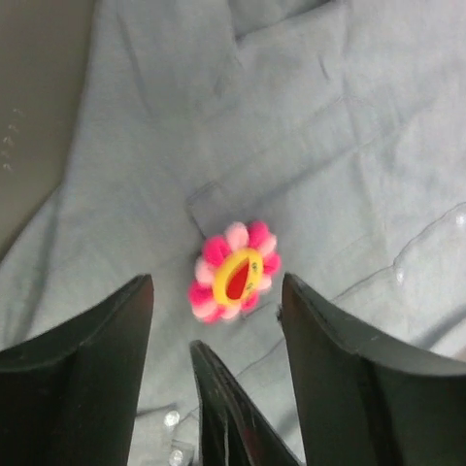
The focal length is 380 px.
(1) Placing a thin print of this photo face down on a lightbox and looking down through the paper, which side would the garment at (353, 126) appear on: right or left?
A: left
B: right
Solution: A
(2) For someone standing in front of the camera and facing it, is the garment at (353, 126) to their right or left?
A: right
B: left
Solution: B
